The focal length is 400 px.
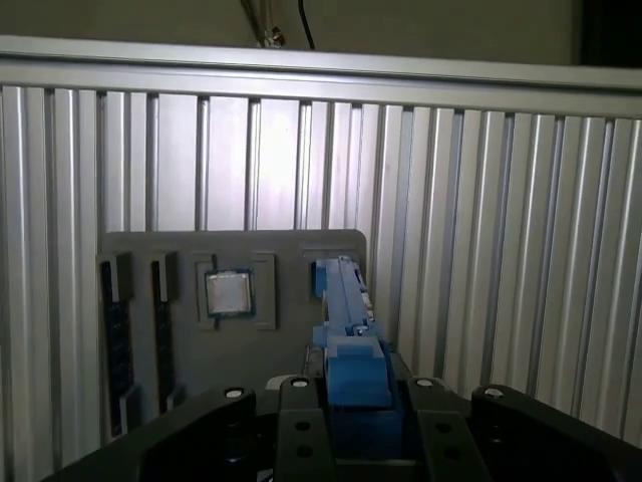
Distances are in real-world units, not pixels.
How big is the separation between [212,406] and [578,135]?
1.101 feet

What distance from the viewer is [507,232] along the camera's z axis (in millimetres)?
316

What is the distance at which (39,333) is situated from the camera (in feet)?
1.054

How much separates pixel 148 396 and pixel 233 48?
27.8cm

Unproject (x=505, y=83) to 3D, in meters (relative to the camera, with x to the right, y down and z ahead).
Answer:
(0.142, -0.126, 0.305)

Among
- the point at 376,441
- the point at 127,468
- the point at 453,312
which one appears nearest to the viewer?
the point at 127,468

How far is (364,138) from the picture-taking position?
30.7 centimetres

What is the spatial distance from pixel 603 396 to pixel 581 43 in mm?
972

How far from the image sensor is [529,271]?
1.048 ft

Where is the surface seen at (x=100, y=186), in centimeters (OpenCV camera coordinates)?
(-17.5, -4.7, 31.1)

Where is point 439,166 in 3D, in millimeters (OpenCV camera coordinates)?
(92, -62, 310)

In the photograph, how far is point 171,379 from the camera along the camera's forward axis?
1.023 feet

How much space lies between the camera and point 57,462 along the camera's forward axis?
1.099ft

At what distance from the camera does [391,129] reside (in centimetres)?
30.7

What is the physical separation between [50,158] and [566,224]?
414 millimetres

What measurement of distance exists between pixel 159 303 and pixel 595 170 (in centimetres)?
35.3

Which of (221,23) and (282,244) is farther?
(221,23)

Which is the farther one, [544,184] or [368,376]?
[544,184]

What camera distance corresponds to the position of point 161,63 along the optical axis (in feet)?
0.985

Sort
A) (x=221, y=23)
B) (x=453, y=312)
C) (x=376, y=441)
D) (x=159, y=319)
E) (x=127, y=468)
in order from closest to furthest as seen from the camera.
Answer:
(x=127, y=468), (x=376, y=441), (x=159, y=319), (x=453, y=312), (x=221, y=23)

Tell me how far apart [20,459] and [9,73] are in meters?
0.314

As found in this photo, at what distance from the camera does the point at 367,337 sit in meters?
0.145

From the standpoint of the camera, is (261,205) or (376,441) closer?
(376,441)
